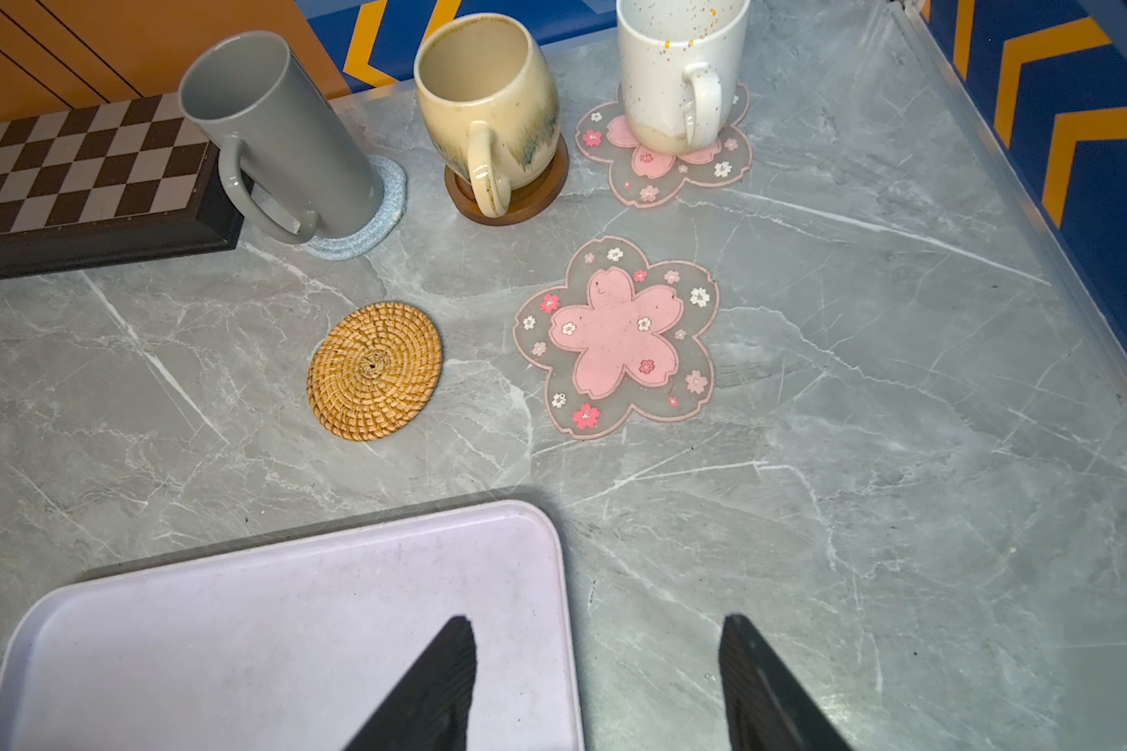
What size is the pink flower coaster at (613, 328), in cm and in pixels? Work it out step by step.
True size: about 14.5 cm
Edge pixels: (522, 353), (715, 313)
Size in the image = sqrt((715 - 522)^2 + (353 - 313)^2) = 197 px
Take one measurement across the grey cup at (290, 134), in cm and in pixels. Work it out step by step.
True size: about 9.1 cm
Edge pixels: (222, 181), (330, 107)
Size in the image = sqrt((330 - 222)^2 + (181 - 107)^2) = 131 px
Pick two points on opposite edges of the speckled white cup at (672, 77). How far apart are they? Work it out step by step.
True size: about 8.4 cm
Edge pixels: (621, 77), (738, 77)
Size in the image = 738 - 621 = 117 px
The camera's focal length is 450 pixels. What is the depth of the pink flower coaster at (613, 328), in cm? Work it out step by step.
Distance = focal length * true size / size in the image = 450 * 14.5 / 197 = 33.1 cm
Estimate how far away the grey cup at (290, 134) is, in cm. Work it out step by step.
Distance = focal length * true size / size in the image = 450 * 9.1 / 131 = 31.3 cm
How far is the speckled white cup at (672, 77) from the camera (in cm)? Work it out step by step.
Distance = focal length * true size / size in the image = 450 * 8.4 / 117 = 32.3 cm
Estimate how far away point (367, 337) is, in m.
0.35
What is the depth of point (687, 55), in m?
0.29
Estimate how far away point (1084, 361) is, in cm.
28.4
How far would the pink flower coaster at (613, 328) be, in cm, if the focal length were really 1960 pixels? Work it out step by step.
Distance = focal length * true size / size in the image = 1960 * 14.5 / 197 = 144.3 cm
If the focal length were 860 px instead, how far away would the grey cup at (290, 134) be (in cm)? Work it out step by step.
Distance = focal length * true size / size in the image = 860 * 9.1 / 131 = 59.7 cm
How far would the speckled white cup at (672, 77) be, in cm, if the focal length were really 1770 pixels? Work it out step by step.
Distance = focal length * true size / size in the image = 1770 * 8.4 / 117 = 127.1 cm
